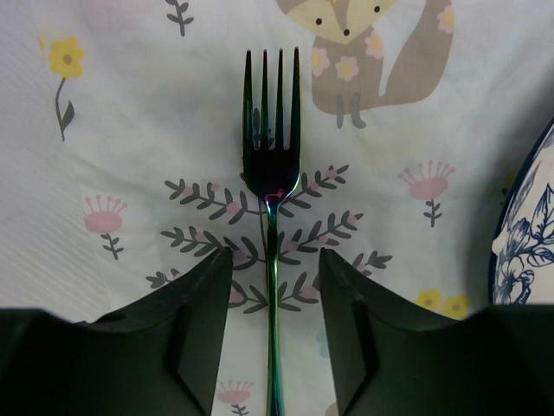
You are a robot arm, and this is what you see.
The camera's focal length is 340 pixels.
Input: Where along the depth axis is the surface at (x=516, y=199), counting from the camera? (Unit: cm) No need to be exact.
Output: 13cm
Input: what's the real distance the dark iridescent fork seen at (x=270, y=165) to the surface at (x=516, y=199)
(Unit: cm) No need to be exact.
Output: 9cm
Input: I want to know how far the animal-print placemat seen at (x=131, y=130) is from the camera. (Unit: cm) No need to be exact.
Output: 13cm
Input: Which is farther out, the surface at (x=318, y=269) or the dark iridescent fork seen at (x=270, y=165)?
Output: The surface at (x=318, y=269)
Input: Roughly how far is the surface at (x=365, y=306) from the surface at (x=159, y=112) in the actual scene? (Unit: cm) No need to be exact.
Output: 10cm
Input: The surface at (x=365, y=306) or the surface at (x=159, y=112): which one is farther away from the camera?
Output: The surface at (x=159, y=112)
Input: Range to the surface at (x=261, y=238)? (Unit: cm) No need to be exact.
Output: 15cm
Input: How much depth separates the surface at (x=99, y=387) from the surface at (x=282, y=272)? (Unit: cm) No need to be exact.
Output: 11cm
